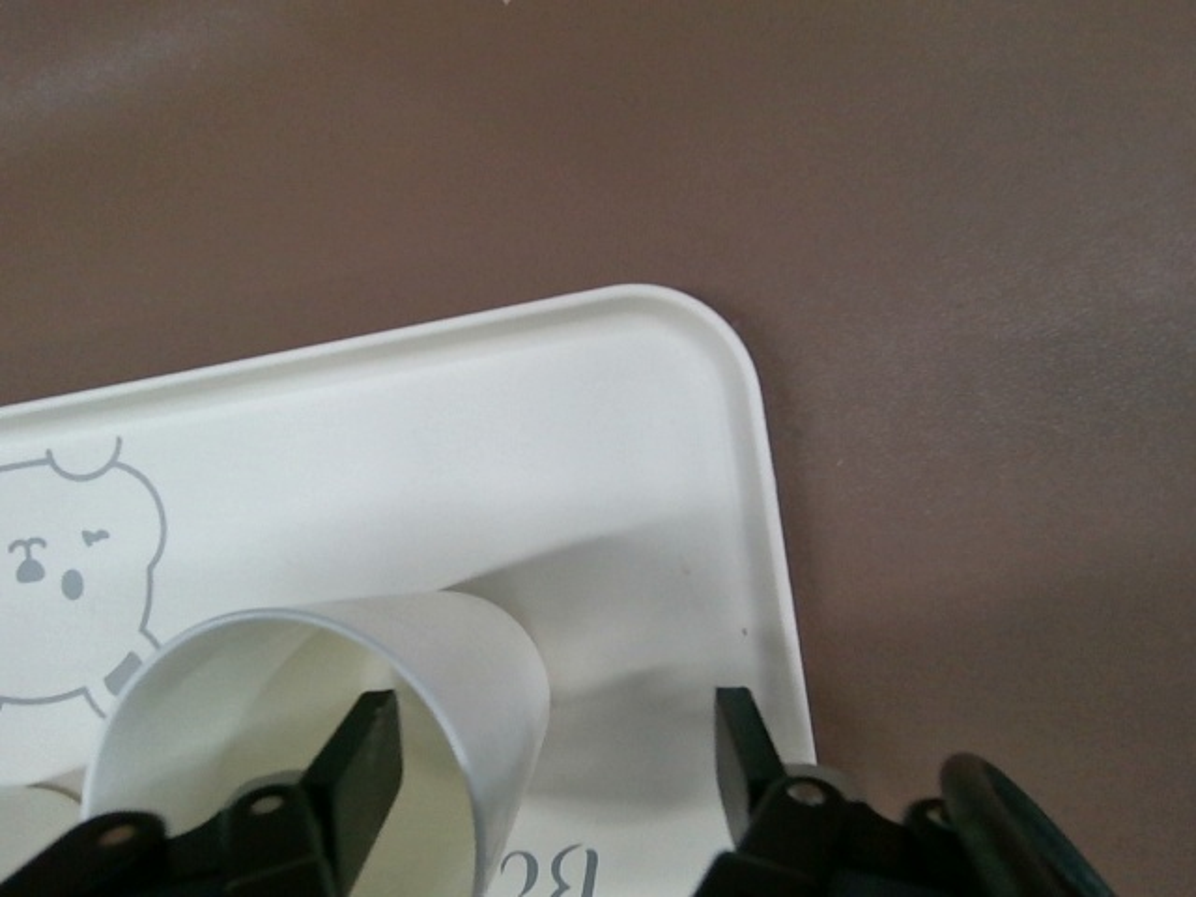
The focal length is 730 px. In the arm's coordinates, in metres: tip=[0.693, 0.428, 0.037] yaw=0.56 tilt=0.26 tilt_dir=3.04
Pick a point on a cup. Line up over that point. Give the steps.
Cup: pixel (238, 701)
Where the gripper would land: (554, 714)
Gap right in the image ≈ -0.072 m
Gap up in the image ≈ 0.003 m
Image right, in the arm's axes = (cos(yaw), sin(yaw)) = (cos(0.56), sin(0.56)) = (0.847, 0.531)
Image up, in the arm's axes = (-sin(yaw), cos(yaw)) = (-0.531, 0.847)
Move = gap right × image right + gap up × image up = -0.072 × (0.847, 0.531) + 0.003 × (-0.531, 0.847) = (-0.063, -0.036) m
Goal = tip + move = (0.693, 0.428) + (-0.063, -0.036) = (0.630, 0.392) m
Distance to move = √((-0.063)² + (-0.036)²) = 0.073 m
Lined up already (within 0.02 m)? 0.073 ≥ 0.02, so no
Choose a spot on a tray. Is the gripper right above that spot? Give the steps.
Tray: pixel (554, 458)
Where the gripper would land: (554, 714)
Gap right in the image ≈ -0.009 m
Gap up in the image ≈ 0.059 m
Image right, in the arm's axes = (cos(yaw), sin(yaw)) = (cos(0.56), sin(0.56)) = (0.847, 0.531)
Image up, in the arm's axes = (-sin(yaw), cos(yaw)) = (-0.531, 0.847)
Move = gap right × image right + gap up × image up = -0.009 × (0.847, 0.531) + 0.059 × (-0.531, 0.847) = (-0.039, 0.045) m
Goal = tip + move = (0.693, 0.428) + (-0.039, 0.045) = (0.654, 0.473) m
Distance to move = √((-0.039)² + 0.045²) = 0.060 m
Lined up (within 0.02 m)? 0.060 ≥ 0.02, so no
